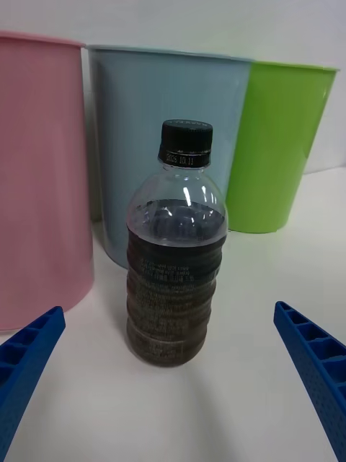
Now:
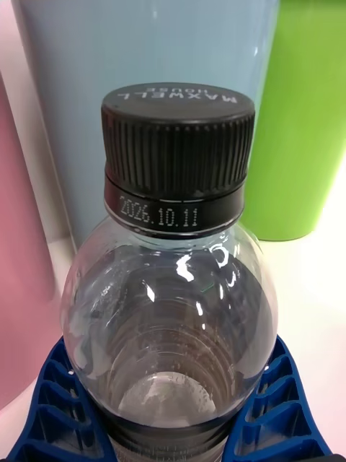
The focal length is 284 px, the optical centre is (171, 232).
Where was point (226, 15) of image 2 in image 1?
[216, 81]
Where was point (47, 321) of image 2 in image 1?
[86, 268]
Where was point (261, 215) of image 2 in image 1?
[240, 212]
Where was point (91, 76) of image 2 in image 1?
[136, 108]
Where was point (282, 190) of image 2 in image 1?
[256, 193]
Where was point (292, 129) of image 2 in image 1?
[262, 149]
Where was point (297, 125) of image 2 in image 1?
[266, 146]
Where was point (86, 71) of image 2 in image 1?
[134, 105]
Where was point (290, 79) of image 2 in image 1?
[260, 114]
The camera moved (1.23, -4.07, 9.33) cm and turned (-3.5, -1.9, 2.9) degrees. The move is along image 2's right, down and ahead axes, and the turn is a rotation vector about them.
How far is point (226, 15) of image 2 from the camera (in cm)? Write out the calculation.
Match in image 1: (216, 81)
Lens distortion: small
Corrected for the turn = (216, 81) rotated by (3.5, 1.9, -2.9) degrees = (219, 55)
Disparity in y = 55 - 15 = 40 px
Pixels from centre = 55 - 232 = -177 px
Depth = (focal length · move down - pixels from centre · move ahead) / disparity = (284 · (-4.07) - (-177) · 9.33) / 40 = (-1155.88 - (-1651.41)) / 40 = 495.53 / 40 = 12.4 cm
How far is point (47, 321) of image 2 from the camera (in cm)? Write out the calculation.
Match in image 1: (86, 268)
Lens distortion: small
Corrected for the turn = (86, 268) rotated by (3.5, 1.9, -2.9) degrees = (98, 254)
Disparity in y = 254 - 321 = -67 px
Pixels from centre = 254 - 232 = 22 px
Depth = (focal length · move down - pixels from centre · move ahead) / disparity = (284 · (-4.07) - 22 · 9.33) / (-67) = (-1155.88 - 205.26) / (-67) = -1361.14 / (-67) = 20.3 cm
